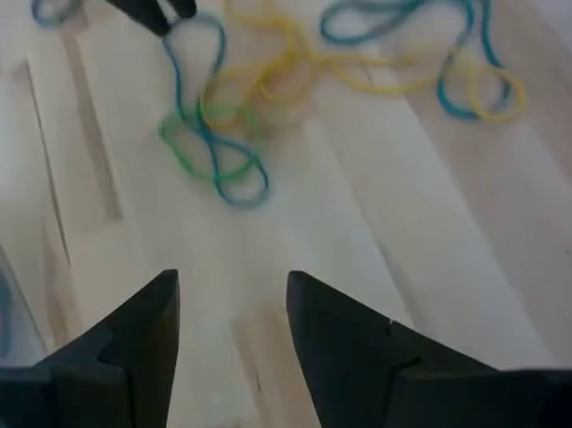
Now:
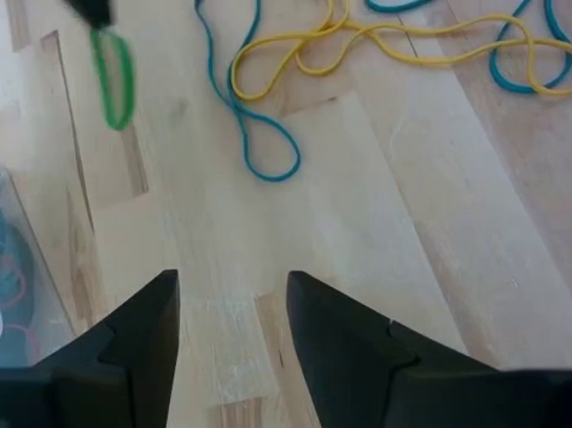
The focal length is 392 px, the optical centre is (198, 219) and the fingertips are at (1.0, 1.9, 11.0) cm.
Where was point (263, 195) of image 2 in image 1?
[233, 218]
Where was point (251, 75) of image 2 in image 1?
[219, 104]
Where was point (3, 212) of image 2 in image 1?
out of view
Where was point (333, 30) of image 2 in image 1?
[295, 61]
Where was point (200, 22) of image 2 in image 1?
[167, 55]
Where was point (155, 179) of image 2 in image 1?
[128, 206]
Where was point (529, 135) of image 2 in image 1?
[476, 157]
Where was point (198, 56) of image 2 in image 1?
[166, 87]
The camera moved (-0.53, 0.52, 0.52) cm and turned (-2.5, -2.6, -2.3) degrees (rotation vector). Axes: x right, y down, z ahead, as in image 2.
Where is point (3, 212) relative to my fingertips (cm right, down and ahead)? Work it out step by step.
In image 1: out of view, so can't triangulate
Depth ≈ 25.9 cm
Right of the camera = (x − centre x) × depth / focal length = (3 − 198) × 25.9 / 392 = -12.9 cm
Down from the camera = (y − centre y) × depth / focal length = (212 − 219) × 25.9 / 392 = -0.5 cm
From the fingertips = (right, down, depth) − fingertips = (-12.9, -0.5, 25.9) − (1.0, 1.9, 11.0) = (-13.9, -2.4, 14.9) cm
If I closed now, would that point be between the fingertips? no
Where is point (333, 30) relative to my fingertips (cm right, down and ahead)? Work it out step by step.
In image 1: (295, 61)
Lens distortion: small
Without the rotation = (295, 61) rotated by (2.5, 2.6, 2.3) degrees = (323, 43)
Disparity in y = 43 − 30 = 13 px
Pixels from centre = 43 − 219 = -176 px
Depth = (focal length × move down − pixels from centre × move ahead) / disparity = (392 × 0.52 − (-176) × 0.52) / 13 = (203.84 − (-91.52)) / 13 = 295.36 / 13 = 22.7 cm
Right of the camera = (x − centre x) × depth / focal length = (333 − 198) × 22.7 / 392 = 7.8 cm
Down from the camera = (y − centre y) × depth / focal length = (30 − 219) × 22.7 / 392 = -10.9 cm
From the fingertips = (right, down, depth) − fingertips = (7.8, -10.9, 22.7) − (1.0, 1.9, 11.0) = (6.8, -12.8, 11.7) cm
If I closed now, would that point be between the fingertips? no
